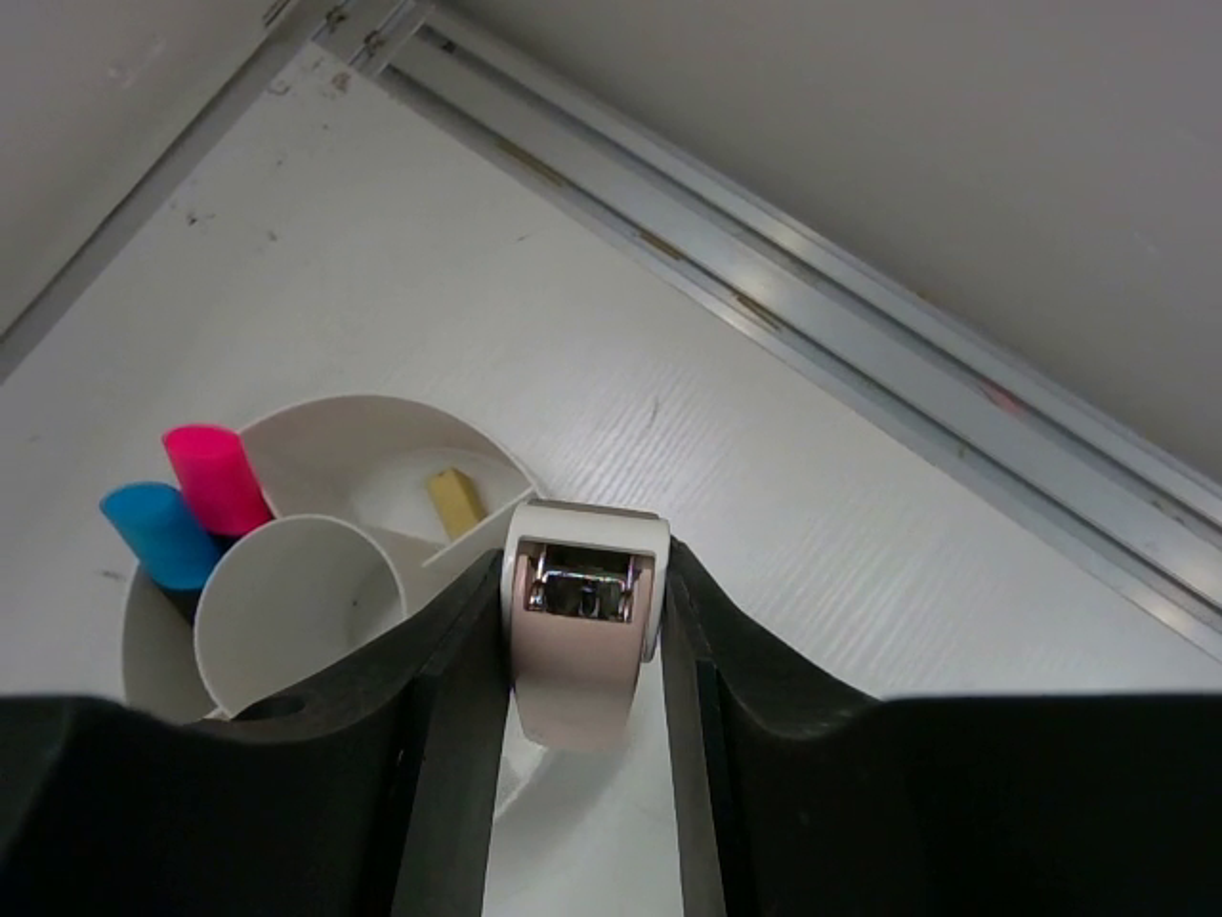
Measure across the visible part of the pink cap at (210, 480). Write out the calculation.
True size ~ 2.0 cm
Edge pixels: (184, 492), (249, 465)
Size in the image = sqrt((249 - 184)**2 + (492 - 465)**2) = 70 px
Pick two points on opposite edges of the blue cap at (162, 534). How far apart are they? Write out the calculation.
True size ~ 2.1 cm
Edge pixels: (135, 554), (191, 514)
Size in the image = sqrt((191 - 135)**2 + (554 - 514)**2) = 69 px
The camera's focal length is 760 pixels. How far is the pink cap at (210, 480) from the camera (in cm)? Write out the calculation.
Depth = focal length * true size / size in the image = 760 * 2.0 / 70 = 21.7 cm
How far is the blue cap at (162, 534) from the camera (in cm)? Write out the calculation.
Depth = focal length * true size / size in the image = 760 * 2.1 / 69 = 23.1 cm
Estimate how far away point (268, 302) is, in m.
0.362
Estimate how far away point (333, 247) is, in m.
0.365
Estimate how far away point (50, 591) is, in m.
0.343
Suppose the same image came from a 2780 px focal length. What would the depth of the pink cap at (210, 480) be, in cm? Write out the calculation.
Depth = focal length * true size / size in the image = 2780 * 2.0 / 70 = 79.4 cm
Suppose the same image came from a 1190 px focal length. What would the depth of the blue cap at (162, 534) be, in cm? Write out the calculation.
Depth = focal length * true size / size in the image = 1190 * 2.1 / 69 = 36.2 cm
